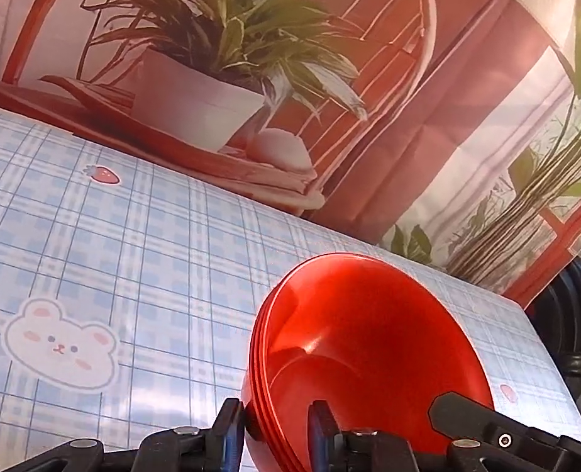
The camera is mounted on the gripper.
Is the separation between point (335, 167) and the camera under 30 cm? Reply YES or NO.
NO
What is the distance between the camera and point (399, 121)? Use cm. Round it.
56
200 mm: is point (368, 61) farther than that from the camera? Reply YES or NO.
YES
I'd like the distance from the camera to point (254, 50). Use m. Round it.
0.47
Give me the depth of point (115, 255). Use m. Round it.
0.31
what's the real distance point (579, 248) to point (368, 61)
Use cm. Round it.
57
